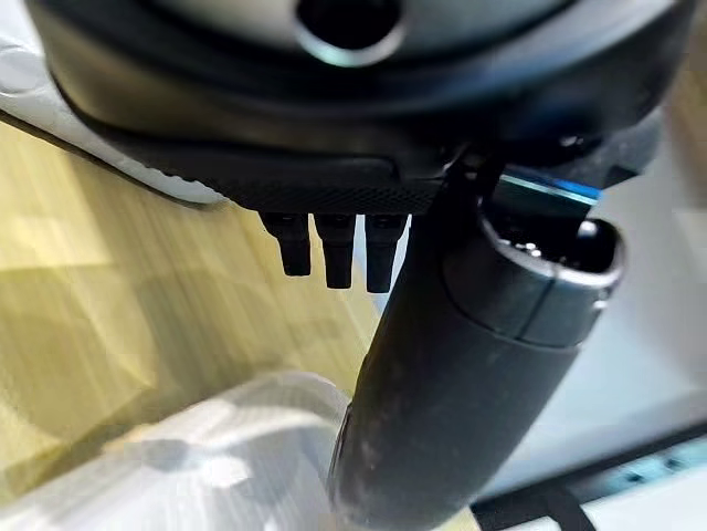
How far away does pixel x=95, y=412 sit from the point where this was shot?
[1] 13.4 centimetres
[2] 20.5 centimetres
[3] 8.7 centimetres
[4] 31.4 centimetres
[1]
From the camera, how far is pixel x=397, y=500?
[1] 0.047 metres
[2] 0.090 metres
[2]
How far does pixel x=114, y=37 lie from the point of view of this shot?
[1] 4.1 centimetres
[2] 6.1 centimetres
[1]
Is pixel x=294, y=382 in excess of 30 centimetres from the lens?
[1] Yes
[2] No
[2]
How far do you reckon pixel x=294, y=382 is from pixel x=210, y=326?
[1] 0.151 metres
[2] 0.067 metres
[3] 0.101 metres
[2]
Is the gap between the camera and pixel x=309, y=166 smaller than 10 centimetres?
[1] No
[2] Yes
[2]
